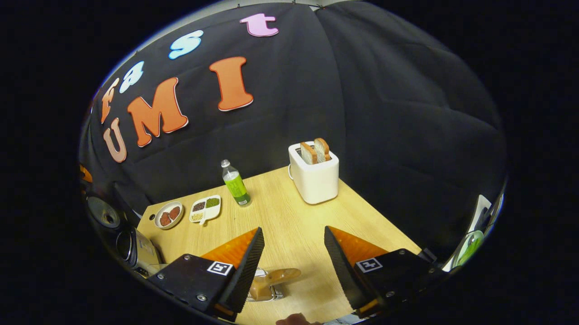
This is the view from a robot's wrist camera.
Prompt: Which one is deeper in the image, the spot at pixel column 282, row 208 or the spot at pixel column 311, row 83?
Response: As for the spot at pixel column 311, row 83 and the spot at pixel column 282, row 208, the farther away is the spot at pixel column 311, row 83.

Prompt: How far away does the spot at pixel column 263, row 173 sit from the point where this was shot?
Response: The distance from the camera to the spot at pixel column 263, row 173 comes out to 0.812 metres.

Prompt: Measure how far the spot at pixel column 311, row 83 and the spot at pixel column 263, row 173 are from each other.
Response: The distance separating the spot at pixel column 311, row 83 and the spot at pixel column 263, row 173 is roughly 0.629 metres.

Prompt: Is the spot at pixel column 261, row 187 further back in the scene than the spot at pixel column 261, row 175?
Response: No

Prompt: Depth to the spot at pixel column 238, row 248, please.
Response: From where the picture was taken, the spot at pixel column 238, row 248 is about 0.095 metres away.

Prompt: What is the true 3D distance from the spot at pixel column 261, row 175 to the spot at pixel column 351, row 138?
Response: In the real scene, the spot at pixel column 261, row 175 and the spot at pixel column 351, row 138 are separated by 0.565 metres, point to point.

